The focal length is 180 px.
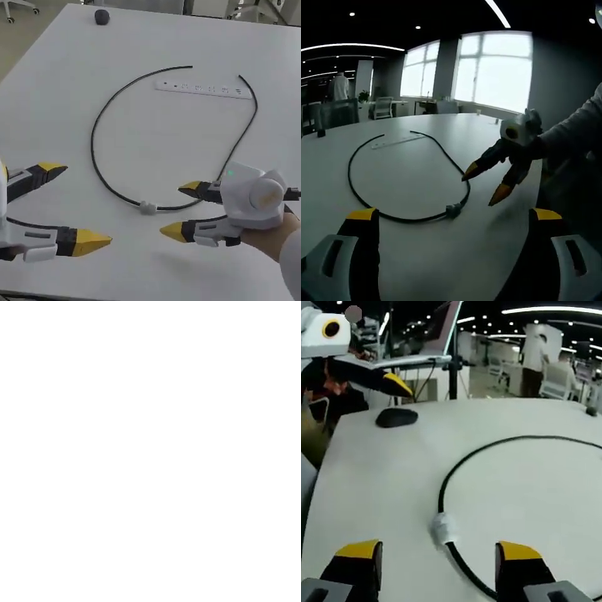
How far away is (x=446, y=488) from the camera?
0.237 meters

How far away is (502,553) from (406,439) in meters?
0.300

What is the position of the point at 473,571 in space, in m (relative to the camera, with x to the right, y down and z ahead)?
(0.023, 0.108, 0.140)

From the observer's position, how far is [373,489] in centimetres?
22.3

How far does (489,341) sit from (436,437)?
18.217ft

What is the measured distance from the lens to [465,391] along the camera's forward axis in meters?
2.030

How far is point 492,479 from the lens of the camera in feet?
0.846

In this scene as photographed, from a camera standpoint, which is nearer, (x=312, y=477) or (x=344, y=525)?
(x=344, y=525)

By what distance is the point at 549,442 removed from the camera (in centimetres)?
37.6

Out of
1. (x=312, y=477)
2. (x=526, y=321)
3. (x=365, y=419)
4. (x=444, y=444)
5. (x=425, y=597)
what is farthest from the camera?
(x=526, y=321)

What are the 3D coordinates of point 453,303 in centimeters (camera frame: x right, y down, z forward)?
(2.6, -50.2, 46.8)

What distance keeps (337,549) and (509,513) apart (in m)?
0.197

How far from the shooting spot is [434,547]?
0.160 m

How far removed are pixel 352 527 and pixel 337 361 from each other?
21.8 cm

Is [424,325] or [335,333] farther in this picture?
[424,325]

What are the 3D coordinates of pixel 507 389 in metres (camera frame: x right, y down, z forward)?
(1.363, -1.475, 4.080)

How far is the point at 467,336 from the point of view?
474.4 cm

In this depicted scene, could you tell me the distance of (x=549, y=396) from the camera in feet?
8.524

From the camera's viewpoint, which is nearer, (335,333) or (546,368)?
(335,333)

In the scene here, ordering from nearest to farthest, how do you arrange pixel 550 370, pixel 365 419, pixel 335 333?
1. pixel 335 333
2. pixel 365 419
3. pixel 550 370

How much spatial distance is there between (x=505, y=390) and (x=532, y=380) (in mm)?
1085

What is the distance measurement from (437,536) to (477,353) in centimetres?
569.9

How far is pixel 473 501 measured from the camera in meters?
0.220
